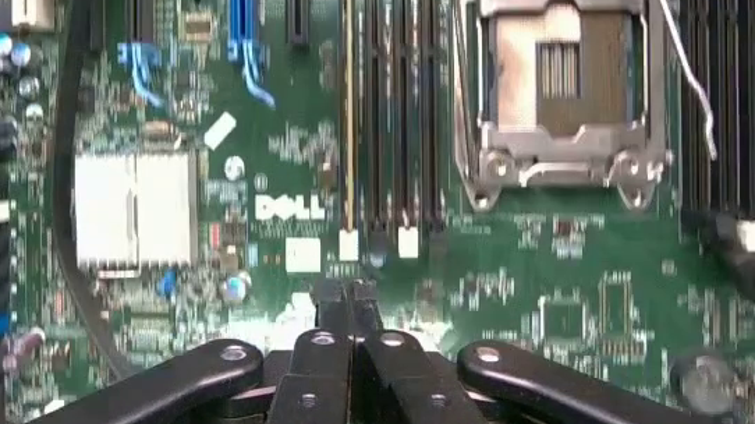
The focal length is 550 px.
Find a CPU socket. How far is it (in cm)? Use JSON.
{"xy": [557, 48], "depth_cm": 19.9}
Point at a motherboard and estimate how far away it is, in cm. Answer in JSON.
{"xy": [385, 56], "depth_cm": 20.4}
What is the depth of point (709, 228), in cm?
18.6
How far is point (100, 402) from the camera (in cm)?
8.5
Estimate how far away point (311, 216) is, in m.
0.208
